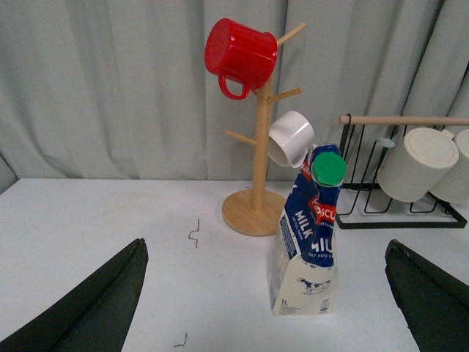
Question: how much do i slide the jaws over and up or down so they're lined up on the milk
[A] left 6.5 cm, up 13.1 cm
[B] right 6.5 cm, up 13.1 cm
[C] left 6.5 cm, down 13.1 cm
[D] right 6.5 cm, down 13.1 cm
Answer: D

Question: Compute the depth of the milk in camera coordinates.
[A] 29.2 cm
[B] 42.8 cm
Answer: A

